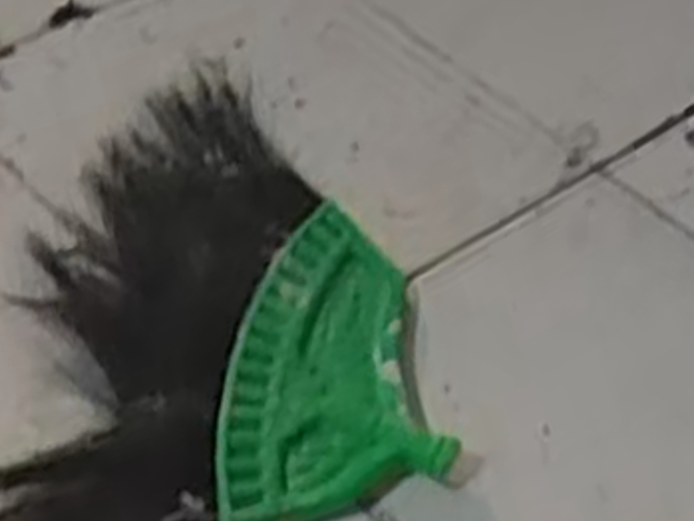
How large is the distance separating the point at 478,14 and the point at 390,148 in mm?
179

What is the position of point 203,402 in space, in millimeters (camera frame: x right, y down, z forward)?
(-72, 71, 749)

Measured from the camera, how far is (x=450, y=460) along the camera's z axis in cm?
76.2

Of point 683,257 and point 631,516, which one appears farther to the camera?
point 683,257

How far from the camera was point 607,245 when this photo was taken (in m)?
0.93

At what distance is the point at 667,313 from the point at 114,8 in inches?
16.02

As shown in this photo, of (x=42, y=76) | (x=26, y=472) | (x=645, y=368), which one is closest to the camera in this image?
(x=26, y=472)

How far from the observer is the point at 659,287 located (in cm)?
89.8

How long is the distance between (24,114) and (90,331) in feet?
0.68

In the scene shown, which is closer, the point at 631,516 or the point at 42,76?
the point at 631,516

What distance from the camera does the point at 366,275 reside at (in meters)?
0.85

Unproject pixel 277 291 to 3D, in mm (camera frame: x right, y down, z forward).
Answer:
(-38, 17, 822)

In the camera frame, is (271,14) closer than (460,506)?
No

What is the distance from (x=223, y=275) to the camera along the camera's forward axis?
817 millimetres

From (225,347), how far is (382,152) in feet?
0.69

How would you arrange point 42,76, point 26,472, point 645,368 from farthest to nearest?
point 42,76
point 645,368
point 26,472

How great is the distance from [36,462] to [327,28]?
43.3 centimetres

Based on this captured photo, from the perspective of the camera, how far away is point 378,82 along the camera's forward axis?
39.02 inches

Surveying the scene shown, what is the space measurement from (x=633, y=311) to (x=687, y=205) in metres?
0.11

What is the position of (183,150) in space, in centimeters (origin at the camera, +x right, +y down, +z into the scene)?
(-9.5, -6.5, 87.8)

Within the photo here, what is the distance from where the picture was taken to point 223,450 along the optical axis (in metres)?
0.73

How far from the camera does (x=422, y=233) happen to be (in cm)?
89.9

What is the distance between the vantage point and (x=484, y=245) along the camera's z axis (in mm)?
903
